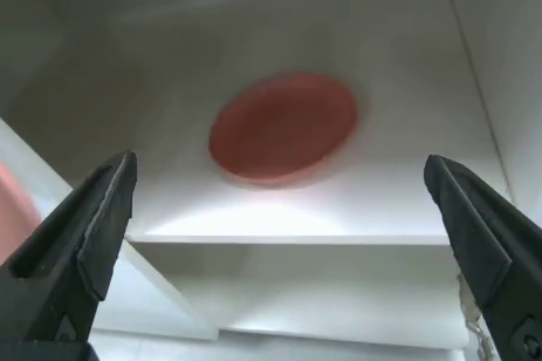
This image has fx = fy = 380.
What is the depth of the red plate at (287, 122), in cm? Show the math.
Real span: about 16.9 cm
Edges: (232, 176), (335, 77)
Span in the image = sqrt((335 - 232)^2 + (176 - 77)^2) = 143 px
Distance from the camera = focal length * real span / span in the image = 380 * 16.9 / 143 = 44.9 cm
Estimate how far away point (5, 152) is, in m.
0.298
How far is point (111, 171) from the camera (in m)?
0.108
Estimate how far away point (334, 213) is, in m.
0.358
